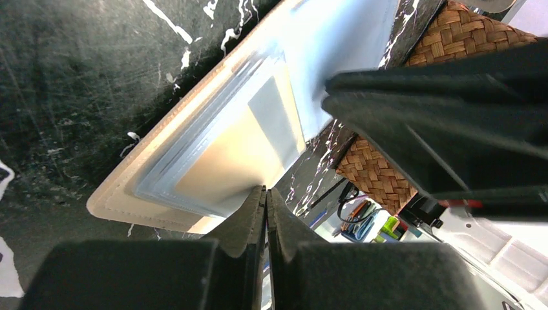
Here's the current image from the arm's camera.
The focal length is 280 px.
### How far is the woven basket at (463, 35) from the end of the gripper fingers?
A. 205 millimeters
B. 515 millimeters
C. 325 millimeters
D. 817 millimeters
A

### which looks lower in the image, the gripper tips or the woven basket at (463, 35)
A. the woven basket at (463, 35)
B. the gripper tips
B

